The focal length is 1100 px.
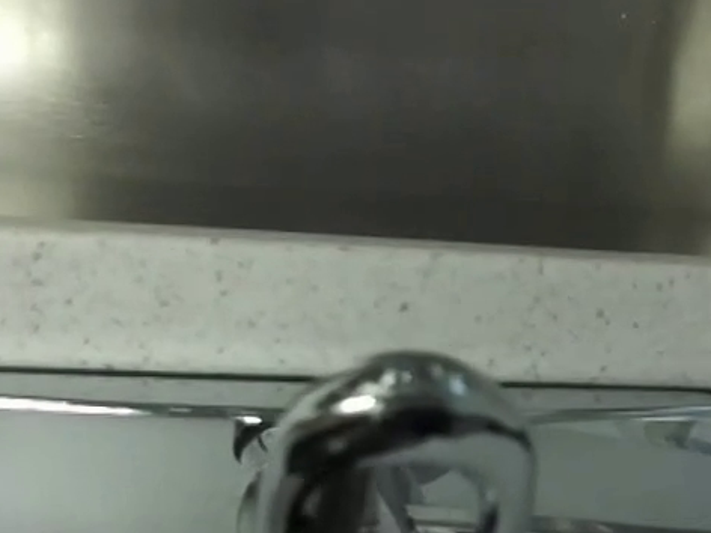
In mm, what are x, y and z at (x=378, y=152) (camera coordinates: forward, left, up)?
(415, -9, 42)

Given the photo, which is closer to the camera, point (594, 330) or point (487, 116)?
point (594, 330)

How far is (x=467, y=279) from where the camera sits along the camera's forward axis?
0.274m

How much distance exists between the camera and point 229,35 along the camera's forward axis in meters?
0.401

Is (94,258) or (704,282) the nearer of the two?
(94,258)

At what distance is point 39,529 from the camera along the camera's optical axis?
0.269 metres

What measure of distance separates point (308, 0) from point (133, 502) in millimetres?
203

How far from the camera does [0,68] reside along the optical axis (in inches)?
15.52

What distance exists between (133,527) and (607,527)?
0.384 feet

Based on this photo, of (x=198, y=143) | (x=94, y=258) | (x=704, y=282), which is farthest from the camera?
(x=198, y=143)

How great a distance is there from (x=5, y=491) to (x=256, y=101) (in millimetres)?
187

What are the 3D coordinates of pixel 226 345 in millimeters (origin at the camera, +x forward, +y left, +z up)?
(271, 31, -19)

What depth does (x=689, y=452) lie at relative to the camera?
0.289 m

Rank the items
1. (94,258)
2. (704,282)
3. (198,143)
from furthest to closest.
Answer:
1. (198,143)
2. (704,282)
3. (94,258)

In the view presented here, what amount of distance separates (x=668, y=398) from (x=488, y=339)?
5.2 centimetres

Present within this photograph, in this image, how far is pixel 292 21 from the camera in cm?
40.2

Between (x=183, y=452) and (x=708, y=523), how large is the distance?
145 millimetres

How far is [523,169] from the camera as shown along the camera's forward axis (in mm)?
421

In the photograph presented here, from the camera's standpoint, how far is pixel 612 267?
0.278 meters

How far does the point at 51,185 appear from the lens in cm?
40.2

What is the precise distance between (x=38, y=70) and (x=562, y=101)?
0.188 meters

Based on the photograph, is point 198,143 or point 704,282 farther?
point 198,143

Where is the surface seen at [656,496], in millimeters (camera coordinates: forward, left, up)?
(291, -82, -62)
